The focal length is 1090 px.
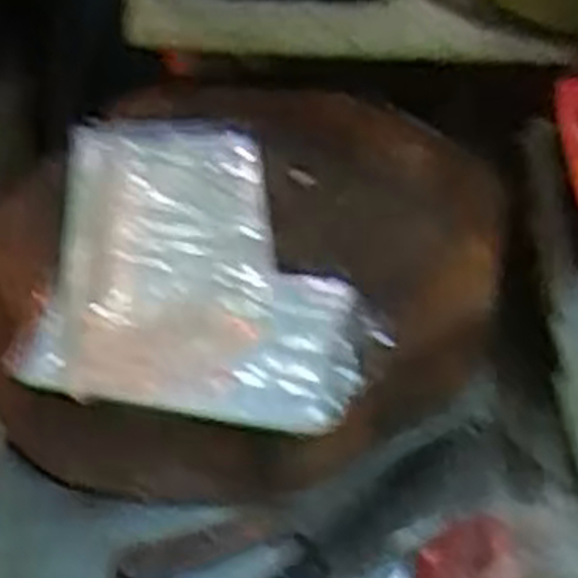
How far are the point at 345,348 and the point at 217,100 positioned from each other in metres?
0.409

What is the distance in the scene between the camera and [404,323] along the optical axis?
78.7 centimetres

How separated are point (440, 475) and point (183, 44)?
1.492 ft

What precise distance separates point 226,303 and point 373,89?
1.208 ft

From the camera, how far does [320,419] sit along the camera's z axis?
0.716 metres

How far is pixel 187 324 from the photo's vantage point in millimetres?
742

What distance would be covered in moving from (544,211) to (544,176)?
3.8 cm

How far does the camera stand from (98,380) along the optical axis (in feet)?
2.351

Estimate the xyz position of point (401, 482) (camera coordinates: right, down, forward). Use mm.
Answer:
(81, 140, 793)

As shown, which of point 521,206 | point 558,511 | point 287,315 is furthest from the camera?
point 521,206

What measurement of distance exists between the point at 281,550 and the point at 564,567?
0.186m

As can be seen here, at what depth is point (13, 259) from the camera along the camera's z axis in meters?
0.822

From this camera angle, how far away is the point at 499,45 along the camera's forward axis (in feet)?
3.495

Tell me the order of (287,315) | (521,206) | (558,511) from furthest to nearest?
(521,206)
(287,315)
(558,511)

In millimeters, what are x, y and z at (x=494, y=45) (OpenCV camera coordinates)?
(184, -218, 1060)

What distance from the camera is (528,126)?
985 mm

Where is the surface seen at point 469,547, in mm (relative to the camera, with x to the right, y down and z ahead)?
(121, 173, 731)

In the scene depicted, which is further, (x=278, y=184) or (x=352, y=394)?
(x=278, y=184)

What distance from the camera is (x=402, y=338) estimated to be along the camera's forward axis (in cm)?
78.6

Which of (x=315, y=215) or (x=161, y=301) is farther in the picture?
(x=315, y=215)

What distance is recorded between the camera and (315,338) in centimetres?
76.9

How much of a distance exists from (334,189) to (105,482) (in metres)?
0.345

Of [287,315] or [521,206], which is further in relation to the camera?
[521,206]
